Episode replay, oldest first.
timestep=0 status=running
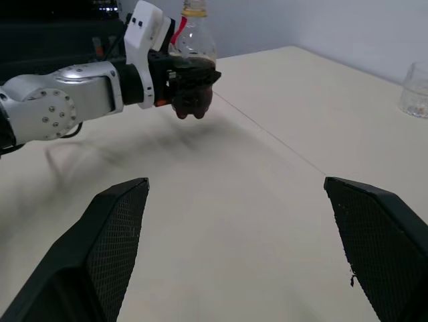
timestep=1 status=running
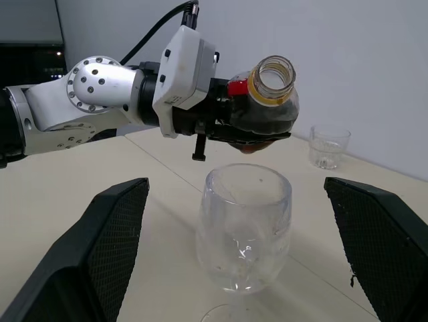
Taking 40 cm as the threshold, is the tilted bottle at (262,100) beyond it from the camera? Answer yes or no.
no

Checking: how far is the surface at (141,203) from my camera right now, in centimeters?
9.4 cm

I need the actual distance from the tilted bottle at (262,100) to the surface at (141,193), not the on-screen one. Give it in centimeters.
12.3 cm

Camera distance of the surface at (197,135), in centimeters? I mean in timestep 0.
43.4 cm

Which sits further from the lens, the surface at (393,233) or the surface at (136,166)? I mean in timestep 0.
the surface at (136,166)

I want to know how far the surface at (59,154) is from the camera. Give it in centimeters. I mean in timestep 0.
38.9 cm

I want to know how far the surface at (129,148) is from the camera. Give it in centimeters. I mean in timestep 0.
39.9 cm

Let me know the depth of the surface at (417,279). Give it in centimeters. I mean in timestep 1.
6.0 cm

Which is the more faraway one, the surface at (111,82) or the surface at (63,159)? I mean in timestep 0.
the surface at (63,159)

